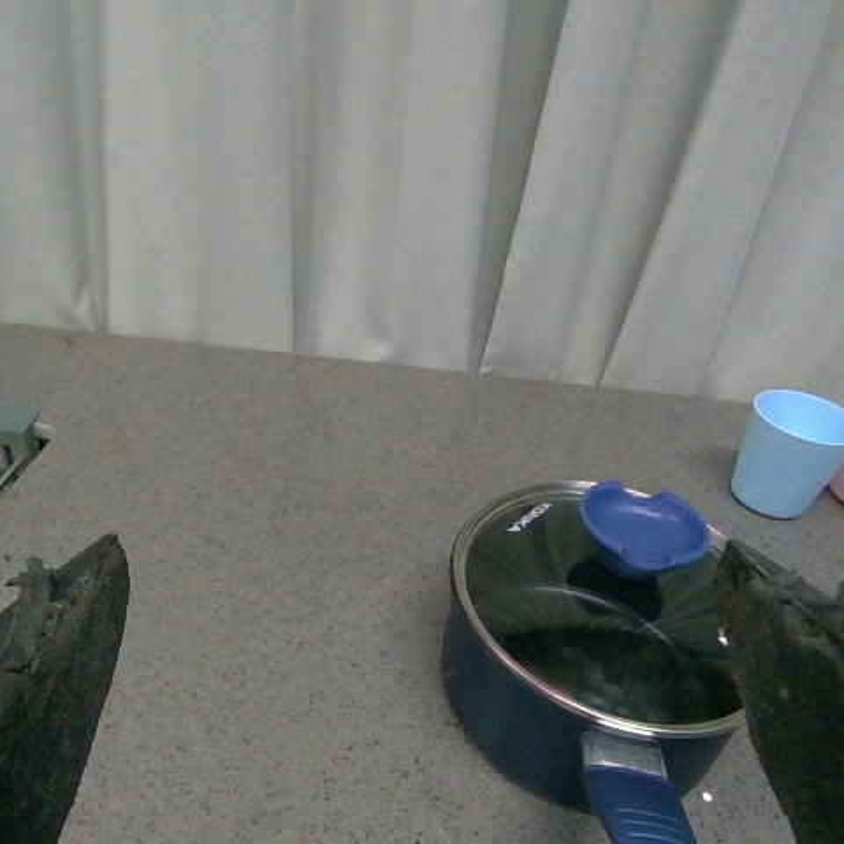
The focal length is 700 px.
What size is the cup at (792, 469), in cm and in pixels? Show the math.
True size ~ 10.4 cm
Opposite edges: (779, 517), (813, 395)
Apparent size = sqrt((813 - 779)**2 + (517 - 395)**2) = 127 px
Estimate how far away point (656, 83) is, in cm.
57.7
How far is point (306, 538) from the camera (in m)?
0.511
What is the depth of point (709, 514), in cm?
56.6
